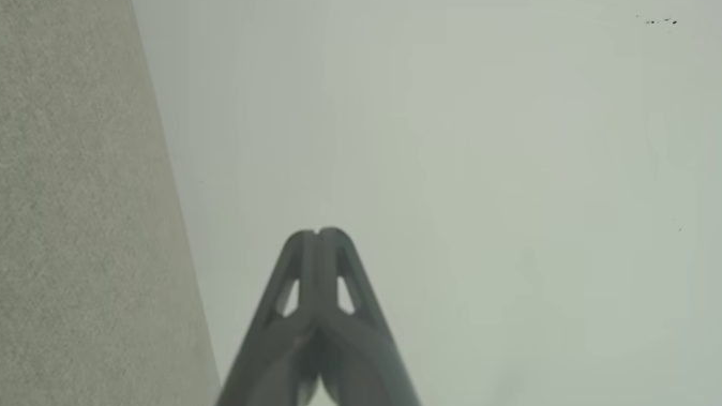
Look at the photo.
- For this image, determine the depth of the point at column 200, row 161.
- Around 687 millimeters.
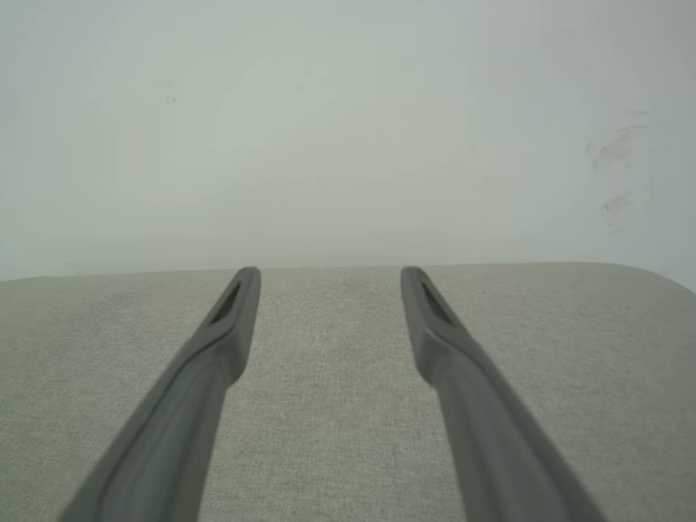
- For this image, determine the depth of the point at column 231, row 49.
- Around 568 millimeters.
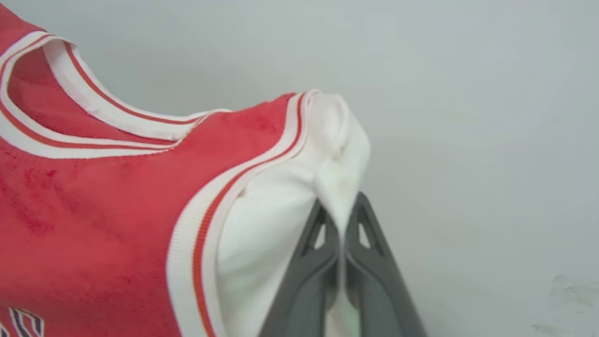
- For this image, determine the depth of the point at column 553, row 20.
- Around 337 millimeters.
